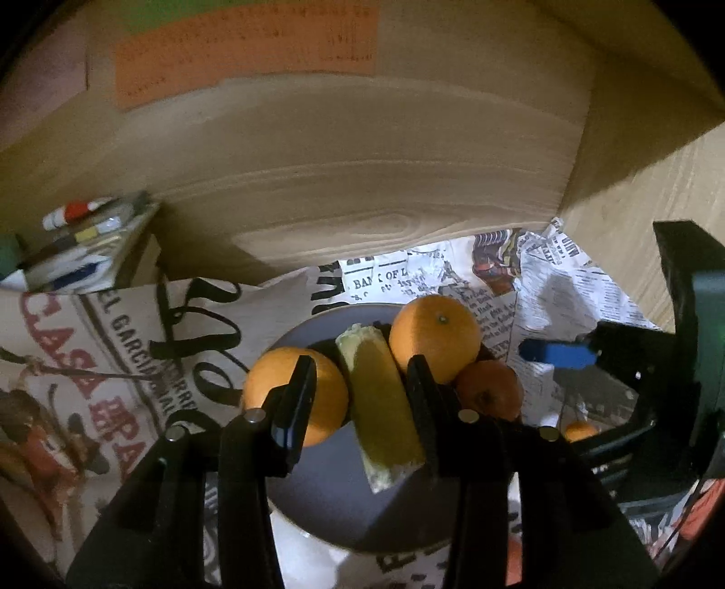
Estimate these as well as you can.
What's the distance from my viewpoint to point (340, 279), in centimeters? 28.4 centimeters
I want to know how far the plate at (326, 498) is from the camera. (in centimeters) 13.1 centimeters
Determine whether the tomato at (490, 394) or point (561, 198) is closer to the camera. The tomato at (490, 394)
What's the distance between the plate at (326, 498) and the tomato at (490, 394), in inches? 4.6 inches
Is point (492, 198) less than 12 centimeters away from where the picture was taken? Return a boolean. False
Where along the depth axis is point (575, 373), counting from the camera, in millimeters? 208 millimeters
